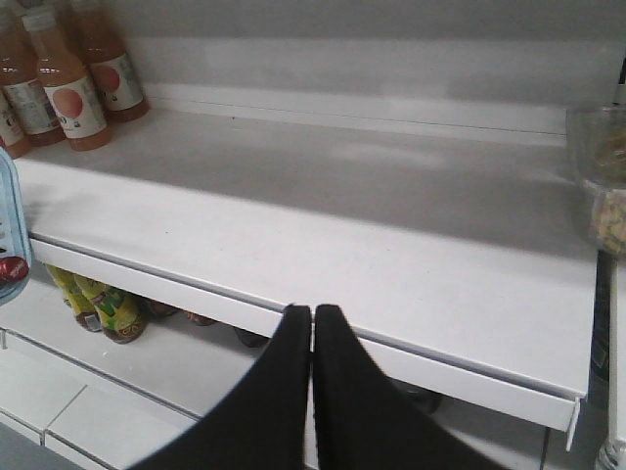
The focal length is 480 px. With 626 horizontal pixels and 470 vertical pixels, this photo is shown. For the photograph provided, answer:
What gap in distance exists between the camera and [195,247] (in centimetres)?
51.6

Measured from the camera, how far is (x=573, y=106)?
0.542 m

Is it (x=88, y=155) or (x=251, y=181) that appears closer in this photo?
(x=251, y=181)

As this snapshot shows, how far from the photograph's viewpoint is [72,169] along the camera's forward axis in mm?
714

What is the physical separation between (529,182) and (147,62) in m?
0.655

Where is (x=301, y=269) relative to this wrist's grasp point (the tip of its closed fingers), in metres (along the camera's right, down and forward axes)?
(-0.011, 0.018, 0.340)

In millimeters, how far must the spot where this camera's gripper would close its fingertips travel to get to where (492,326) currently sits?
294

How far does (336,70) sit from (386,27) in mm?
97

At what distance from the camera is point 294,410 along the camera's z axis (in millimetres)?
72

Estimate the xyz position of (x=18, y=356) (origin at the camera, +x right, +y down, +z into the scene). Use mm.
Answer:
(-525, 244, 858)

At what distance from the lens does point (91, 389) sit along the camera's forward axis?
796mm

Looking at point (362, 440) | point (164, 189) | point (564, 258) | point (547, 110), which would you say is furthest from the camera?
point (164, 189)

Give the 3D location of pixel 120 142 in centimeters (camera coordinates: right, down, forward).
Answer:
(-31.1, -12.5, 77.8)

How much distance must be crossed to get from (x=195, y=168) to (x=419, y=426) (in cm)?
63.5

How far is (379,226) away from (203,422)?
1.442ft

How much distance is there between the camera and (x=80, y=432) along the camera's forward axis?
0.784 meters

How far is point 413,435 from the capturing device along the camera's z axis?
6.5 centimetres

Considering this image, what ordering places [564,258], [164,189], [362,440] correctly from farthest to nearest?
[164,189] → [564,258] → [362,440]

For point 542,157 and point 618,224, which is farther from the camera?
point 542,157

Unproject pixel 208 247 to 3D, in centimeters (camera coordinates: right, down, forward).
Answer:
(-11.1, 2.9, 51.1)

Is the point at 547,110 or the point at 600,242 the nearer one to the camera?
the point at 600,242

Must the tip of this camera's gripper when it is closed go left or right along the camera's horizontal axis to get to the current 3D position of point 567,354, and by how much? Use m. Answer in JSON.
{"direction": "right", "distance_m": 0.181}

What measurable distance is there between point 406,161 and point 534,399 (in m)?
0.339

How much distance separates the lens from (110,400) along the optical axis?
77.3cm

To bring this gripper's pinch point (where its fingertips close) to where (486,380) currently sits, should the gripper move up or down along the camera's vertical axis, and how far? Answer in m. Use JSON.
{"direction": "down", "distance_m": 0.084}

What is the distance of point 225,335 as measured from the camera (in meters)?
0.808

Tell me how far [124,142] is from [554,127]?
24.50 inches
